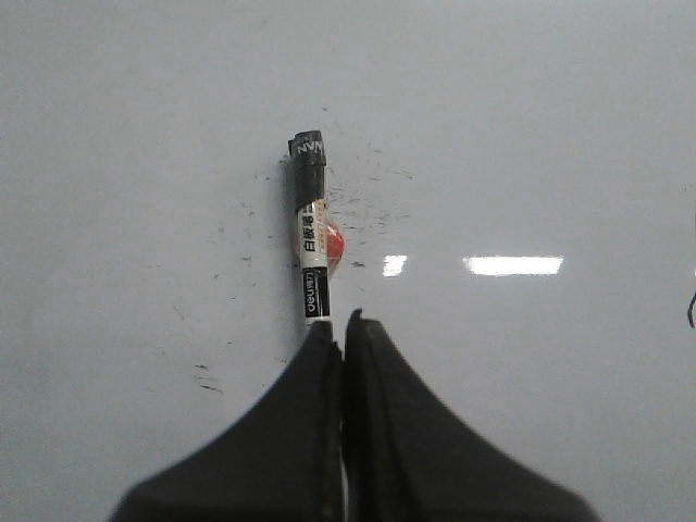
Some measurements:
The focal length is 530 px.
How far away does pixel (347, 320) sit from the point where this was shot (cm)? approx. 32.4 centimetres
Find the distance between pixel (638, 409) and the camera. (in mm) approx. 316 millimetres
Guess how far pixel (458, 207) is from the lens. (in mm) approx. 332 millimetres
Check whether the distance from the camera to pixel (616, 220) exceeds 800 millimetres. no
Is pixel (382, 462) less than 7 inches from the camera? yes
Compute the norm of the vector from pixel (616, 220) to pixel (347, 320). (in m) approx. 0.176 metres
